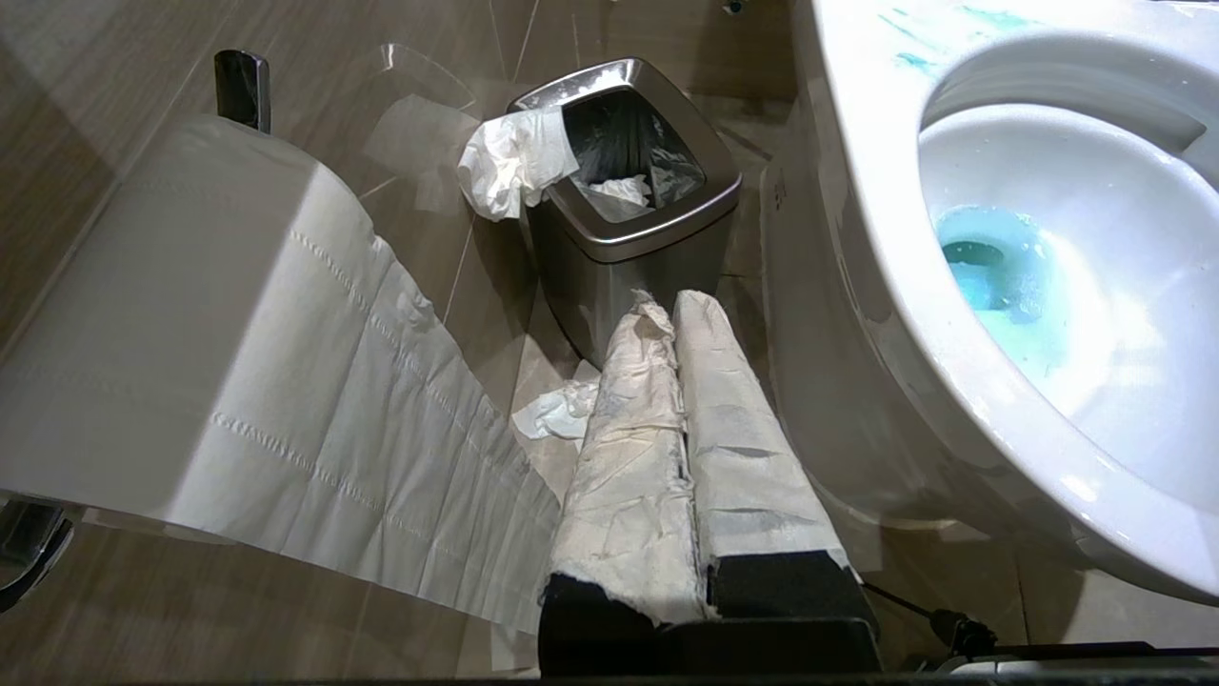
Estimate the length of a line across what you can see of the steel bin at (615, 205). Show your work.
Physical span: about 21.4 cm
Endpoints: (533, 241), (731, 156)
Span in pixels = sqrt((731 - 533)^2 + (241 - 156)^2) = 215 px
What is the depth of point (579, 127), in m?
0.662
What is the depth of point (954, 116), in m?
0.523
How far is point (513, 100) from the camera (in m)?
0.685
